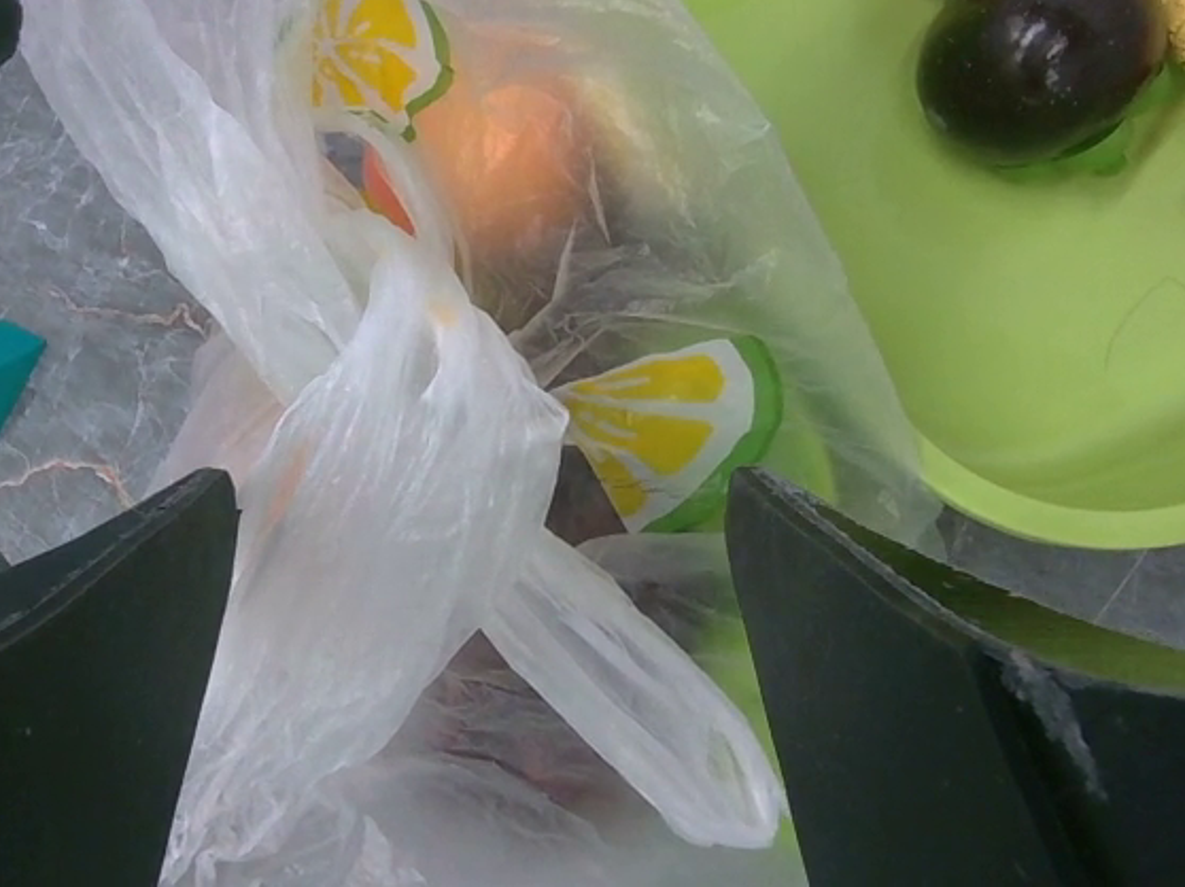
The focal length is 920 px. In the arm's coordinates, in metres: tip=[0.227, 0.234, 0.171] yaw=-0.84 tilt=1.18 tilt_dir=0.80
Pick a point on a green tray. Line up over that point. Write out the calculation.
Green tray: pixel (1132, 319)
Spot straight below the gripper: (481, 486)
Offset right in the image: about 0.181 m
Offset up in the image: about 0.073 m
Image right, in the arm's axes = (cos(yaw), sin(yaw)) = (cos(-0.84), sin(-0.84)) = (0.667, -0.745)
Image up, in the arm's axes = (-sin(yaw), cos(yaw)) = (0.745, 0.667)
Move = offset right * image right + offset up * image up = 0.181 * (0.667, -0.745) + 0.073 * (0.745, 0.667) = (0.175, -0.086) m
Goal = tip + move = (0.227, 0.234) + (0.175, -0.086) = (0.402, 0.148) m
Length of the move = sqrt(0.175^2 + (-0.086)^2) = 0.195 m
Lined up before moving (within 0.02 m)? 0.195 >= 0.02, so no
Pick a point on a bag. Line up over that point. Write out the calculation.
Bag: pixel (408, 113)
Spot straight below the gripper: (481, 486)
Offset right in the image: about -0.019 m
Offset up in the image: about 0.083 m
Image right, in the arm's axes = (cos(yaw), sin(yaw)) = (cos(-0.84), sin(-0.84)) = (0.667, -0.745)
Image up, in the arm's axes = (-sin(yaw), cos(yaw)) = (0.745, 0.667)
Move = offset right * image right + offset up * image up = -0.019 * (0.667, -0.745) + 0.083 * (0.745, 0.667) = (0.049, 0.070) m
Goal = tip + move = (0.227, 0.234) + (0.049, 0.070) = (0.276, 0.304) m
Length of the move = sqrt(0.049^2 + 0.070^2) = 0.085 m
Lined up before moving (within 0.02 m)? 0.085 >= 0.02, so no
